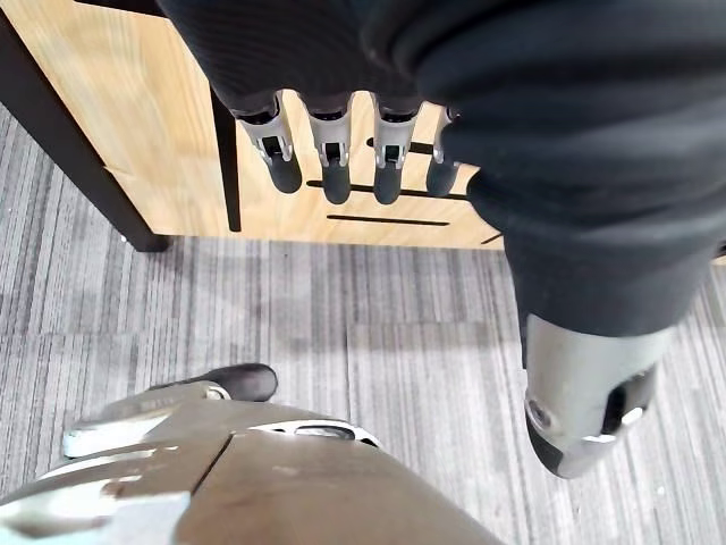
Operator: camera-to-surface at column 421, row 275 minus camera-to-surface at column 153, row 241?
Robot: 5.9 inches
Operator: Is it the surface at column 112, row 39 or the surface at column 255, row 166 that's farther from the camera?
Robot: the surface at column 255, row 166
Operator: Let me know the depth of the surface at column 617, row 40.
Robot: 1.6 inches
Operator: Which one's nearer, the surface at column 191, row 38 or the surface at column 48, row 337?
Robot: the surface at column 191, row 38
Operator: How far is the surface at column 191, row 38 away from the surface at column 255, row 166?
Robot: 12.9 inches
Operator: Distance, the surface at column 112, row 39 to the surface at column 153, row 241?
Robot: 15.3 inches
